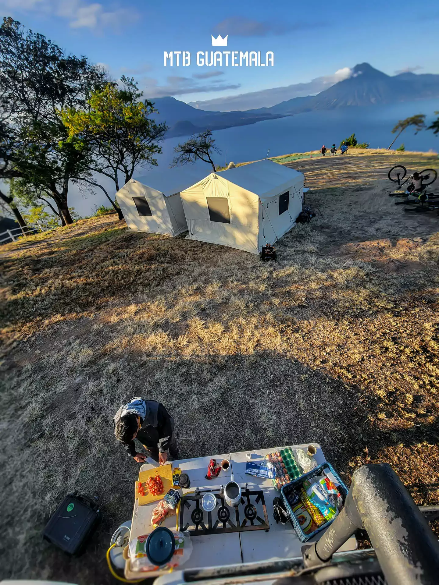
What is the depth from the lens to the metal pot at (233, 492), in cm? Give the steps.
Edges: (232, 481), (232, 506)
Real span parallel to the image plane ≈ 26.2 cm
Span in pixels = 506 - 481 = 25 px
Focal length ≈ 230 px
Distance = focal length × real span / span in pixels = 230 × 26.2 / 25 = 241.0 cm
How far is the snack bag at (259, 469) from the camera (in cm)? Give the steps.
Edges: (245, 467), (276, 470)
Real span parallel to the image plane ≈ 35.2 cm
Span in pixels = √((276 - 245)² + (470 - 467)²) = 31 px
Distance = focal length × real span / span in pixels = 230 × 35.2 / 31 = 261.2 cm
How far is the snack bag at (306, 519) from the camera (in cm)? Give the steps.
Edges: (295, 505), (312, 531)
Real span parallel to the image plane ≈ 31.2 cm
Span in pixels = √((312 - 295)² + (531 - 505)²) = 31 px
Distance = focal length × real span / span in pixels = 230 × 31.2 / 31 = 231.5 cm
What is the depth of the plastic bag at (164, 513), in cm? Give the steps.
Edges: (152, 524), (173, 509)
Real span parallel to the image plane ≈ 27.2 cm
Span in pixels = √((173 - 152)² + (524 - 509)²) = 26 px
Distance = focal length × real span / span in pixels = 230 × 27.2 / 26 = 240.6 cm
